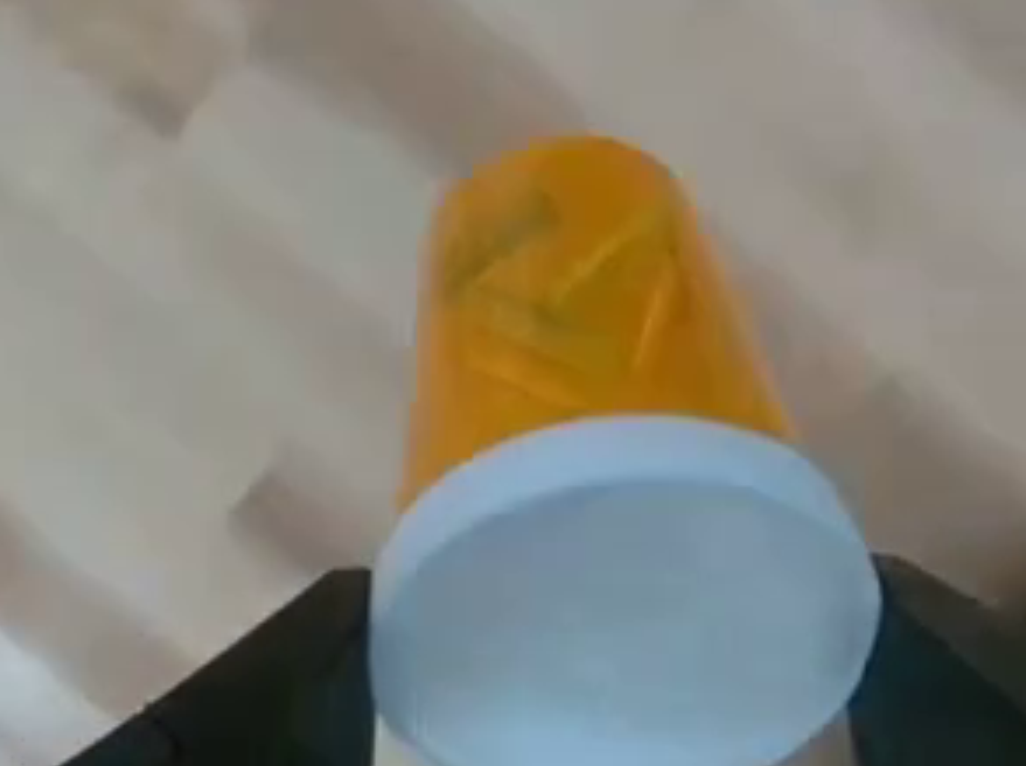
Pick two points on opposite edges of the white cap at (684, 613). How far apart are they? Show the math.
Physical size ≈ 4.2 cm
Edges: (372, 613), (877, 613)
Size in pixels = 877 - 372 = 505 px
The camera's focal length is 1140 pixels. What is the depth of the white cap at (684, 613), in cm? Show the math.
Distance = focal length · physical size / size in pixels = 1140 · 4.2 / 505 = 9.5 cm
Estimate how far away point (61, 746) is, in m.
0.41
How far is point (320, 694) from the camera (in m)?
0.08
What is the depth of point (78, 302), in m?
0.34
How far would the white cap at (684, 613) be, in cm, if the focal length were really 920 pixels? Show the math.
Distance = focal length · physical size / size in pixels = 920 · 4.2 / 505 = 7.7 cm
